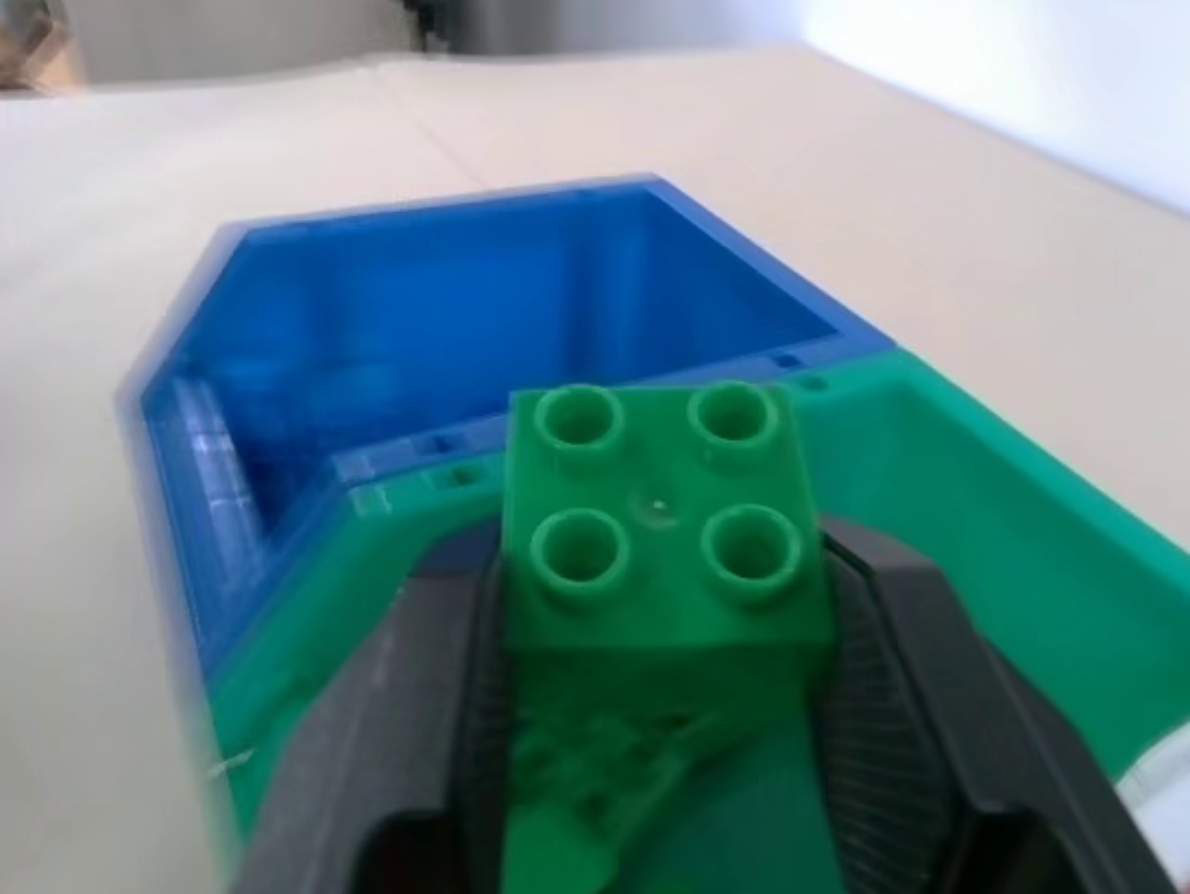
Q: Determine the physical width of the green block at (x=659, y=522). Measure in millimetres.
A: 30
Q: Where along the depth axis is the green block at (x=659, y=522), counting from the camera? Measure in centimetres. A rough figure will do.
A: 9
